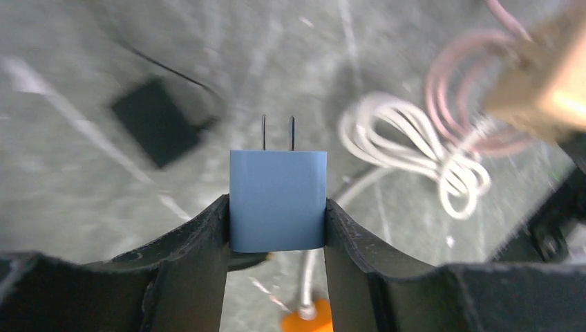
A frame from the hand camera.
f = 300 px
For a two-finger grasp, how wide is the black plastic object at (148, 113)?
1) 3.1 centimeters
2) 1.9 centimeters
1

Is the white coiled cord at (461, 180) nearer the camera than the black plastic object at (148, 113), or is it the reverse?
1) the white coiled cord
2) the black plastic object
2

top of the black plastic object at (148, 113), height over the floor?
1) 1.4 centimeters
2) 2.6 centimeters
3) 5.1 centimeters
2

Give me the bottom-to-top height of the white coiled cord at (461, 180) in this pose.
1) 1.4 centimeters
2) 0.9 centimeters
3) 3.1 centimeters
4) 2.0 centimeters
3

